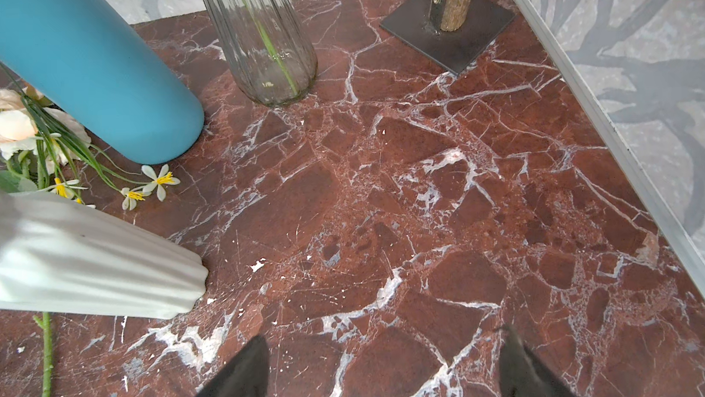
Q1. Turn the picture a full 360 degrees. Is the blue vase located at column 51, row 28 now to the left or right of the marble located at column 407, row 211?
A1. left

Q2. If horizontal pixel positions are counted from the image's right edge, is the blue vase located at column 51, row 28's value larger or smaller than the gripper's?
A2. larger

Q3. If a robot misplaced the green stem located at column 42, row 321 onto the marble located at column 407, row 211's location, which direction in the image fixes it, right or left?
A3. left

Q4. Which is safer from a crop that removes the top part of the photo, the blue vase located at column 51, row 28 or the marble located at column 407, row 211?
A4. the marble

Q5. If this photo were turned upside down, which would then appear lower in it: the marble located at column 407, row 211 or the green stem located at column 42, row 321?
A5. the marble

